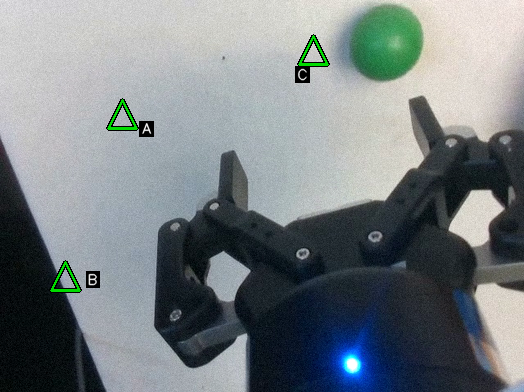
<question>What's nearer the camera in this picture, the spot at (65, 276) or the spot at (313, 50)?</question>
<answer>spot at (313, 50)</answer>
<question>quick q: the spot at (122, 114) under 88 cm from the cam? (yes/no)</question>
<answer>yes</answer>
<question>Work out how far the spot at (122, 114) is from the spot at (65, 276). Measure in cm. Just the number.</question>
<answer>20.4</answer>
